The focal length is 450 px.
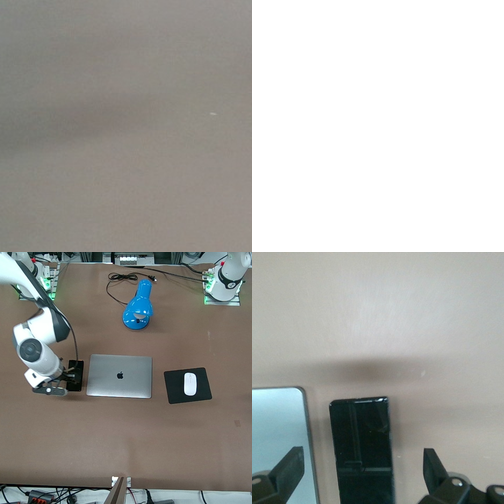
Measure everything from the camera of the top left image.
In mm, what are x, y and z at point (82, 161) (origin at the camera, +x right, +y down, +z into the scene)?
(-39, 34, 442)

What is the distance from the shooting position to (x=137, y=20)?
1.269ft

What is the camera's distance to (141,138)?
1.411 ft

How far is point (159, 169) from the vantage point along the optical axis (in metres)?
0.441

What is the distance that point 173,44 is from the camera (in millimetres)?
394

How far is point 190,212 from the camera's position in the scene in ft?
1.507

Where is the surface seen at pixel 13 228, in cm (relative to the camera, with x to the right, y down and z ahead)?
(-11.0, 10.1, 47.3)

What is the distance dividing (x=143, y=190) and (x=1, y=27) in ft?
0.654

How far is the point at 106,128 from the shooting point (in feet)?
1.401

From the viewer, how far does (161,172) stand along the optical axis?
1.453ft

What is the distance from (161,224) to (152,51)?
180 mm

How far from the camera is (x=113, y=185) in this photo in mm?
450

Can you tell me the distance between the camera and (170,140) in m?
0.429

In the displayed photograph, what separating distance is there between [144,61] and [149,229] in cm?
17.6

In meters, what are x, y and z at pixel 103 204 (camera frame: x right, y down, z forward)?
(-0.020, 0.078, 0.459)

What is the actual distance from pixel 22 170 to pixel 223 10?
239mm

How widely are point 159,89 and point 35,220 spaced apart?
0.601 ft
